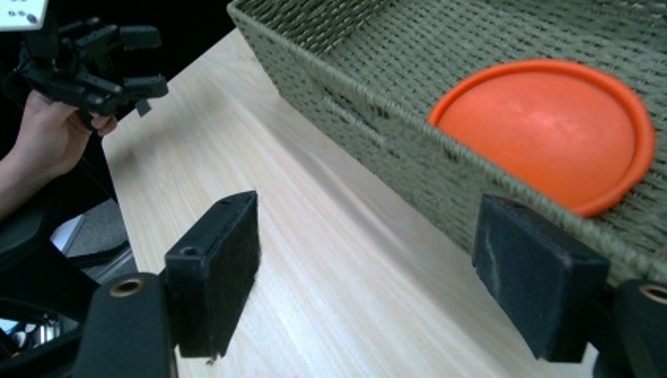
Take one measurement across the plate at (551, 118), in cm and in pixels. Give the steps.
Real size: about 13.7 cm
Opposite edges: (478, 72), (643, 177)
Size in the image = sqrt((643 - 478)^2 + (177 - 72)^2) = 196 px
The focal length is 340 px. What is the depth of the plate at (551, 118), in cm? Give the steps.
Distance = focal length * real size / size in the image = 340 * 13.7 / 196 = 23.8 cm
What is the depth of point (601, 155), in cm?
23.3
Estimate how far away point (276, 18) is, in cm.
36.6
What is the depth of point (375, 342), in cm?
24.4
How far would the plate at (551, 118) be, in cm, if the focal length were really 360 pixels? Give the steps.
Distance = focal length * real size / size in the image = 360 * 13.7 / 196 = 25.2 cm
